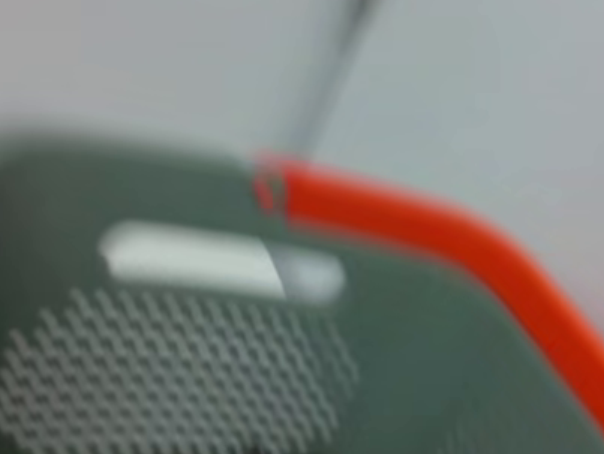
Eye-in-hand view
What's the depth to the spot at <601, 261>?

Approximately 392 millimeters.

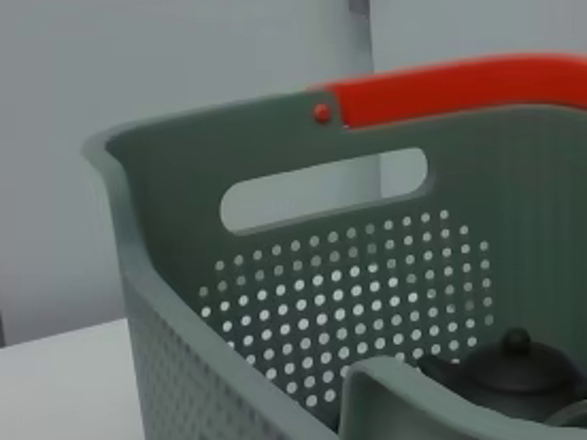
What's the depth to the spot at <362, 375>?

Approximately 308 millimeters.

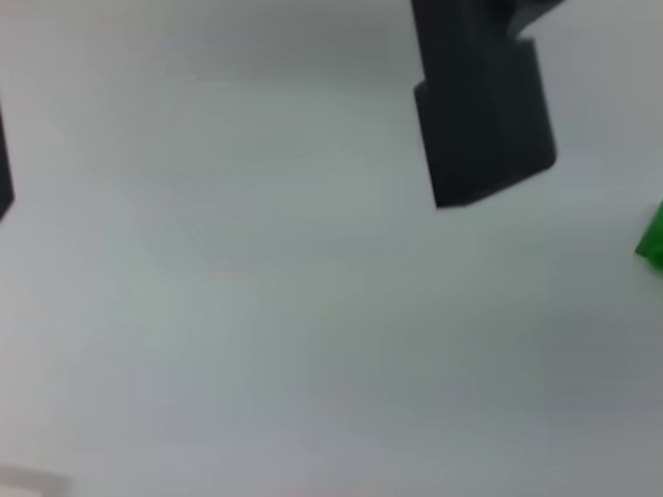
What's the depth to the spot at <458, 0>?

Approximately 152 millimeters.

